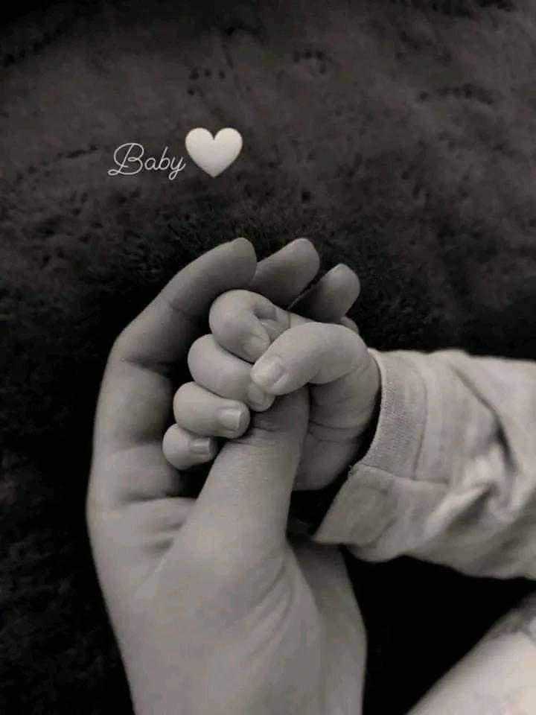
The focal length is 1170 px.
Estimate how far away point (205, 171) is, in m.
0.292
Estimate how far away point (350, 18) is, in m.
0.317
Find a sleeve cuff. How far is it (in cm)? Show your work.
Location: (386, 462)
Endpoints: (361, 547), (419, 354)
Span in the image = √((419 - 361)² + (547 - 354)²) = 202 px
True span ≈ 5.0 cm
Depth = focal length × true span / span in the image = 1170 × 5.0 / 202 = 29.0 cm
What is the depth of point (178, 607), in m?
0.263
